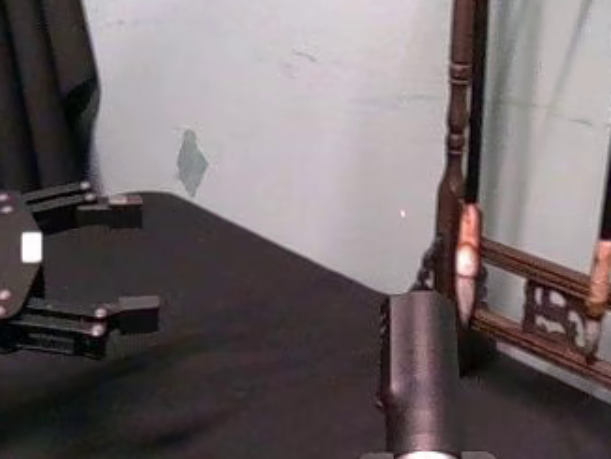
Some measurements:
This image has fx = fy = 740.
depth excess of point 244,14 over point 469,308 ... 24.7 cm
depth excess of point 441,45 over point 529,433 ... 7.7 cm
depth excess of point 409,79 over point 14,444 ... 8.8 cm
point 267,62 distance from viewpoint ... 66.4 cm
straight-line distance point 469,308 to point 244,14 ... 37.5 cm
